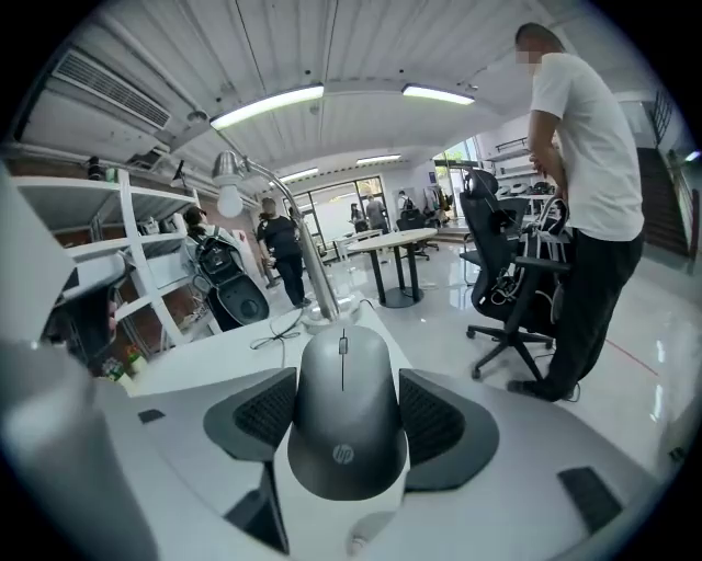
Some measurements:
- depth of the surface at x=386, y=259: 12.6 ft
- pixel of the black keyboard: no black keyboard in this image
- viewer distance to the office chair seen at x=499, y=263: 2.4 ft
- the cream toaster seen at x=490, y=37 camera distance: can't see any cream toaster
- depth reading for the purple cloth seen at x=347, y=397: not in frame
